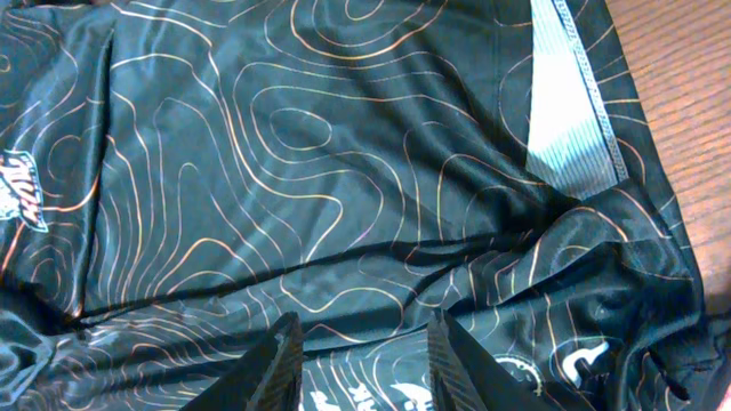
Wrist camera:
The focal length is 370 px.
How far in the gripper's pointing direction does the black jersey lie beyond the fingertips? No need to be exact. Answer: about 0.14 m
